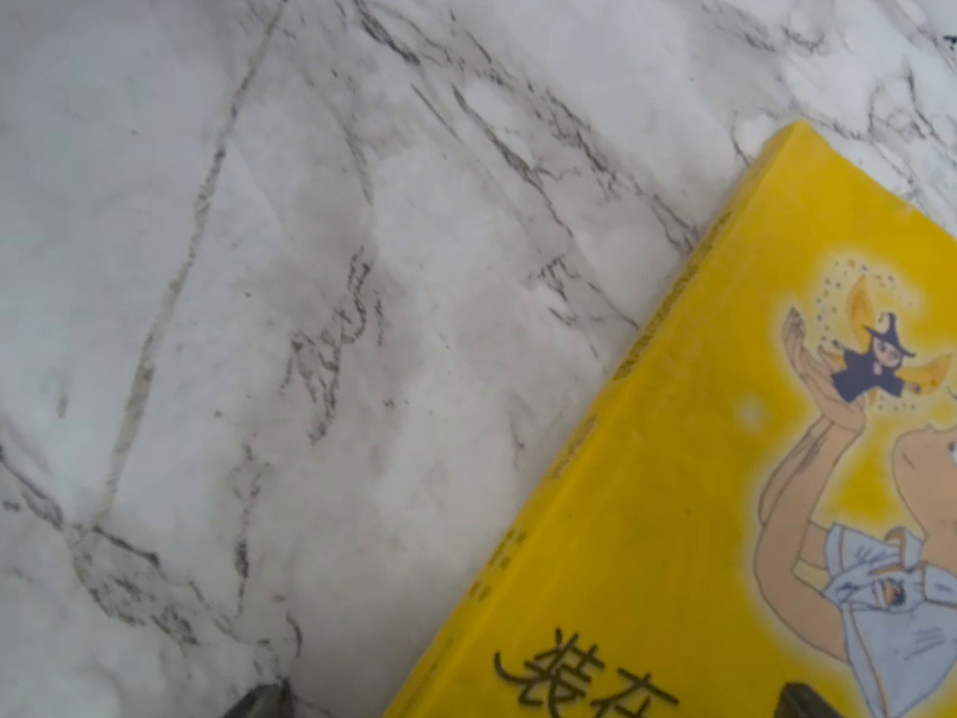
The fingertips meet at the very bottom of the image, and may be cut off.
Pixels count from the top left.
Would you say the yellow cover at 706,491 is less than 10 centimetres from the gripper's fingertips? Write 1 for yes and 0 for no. 1
